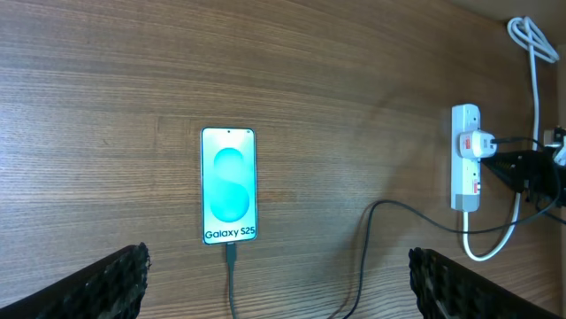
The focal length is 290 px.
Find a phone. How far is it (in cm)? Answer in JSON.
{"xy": [228, 182], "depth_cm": 36.7}
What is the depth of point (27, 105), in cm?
29.0
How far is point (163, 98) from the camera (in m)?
0.344
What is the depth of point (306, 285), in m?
0.416
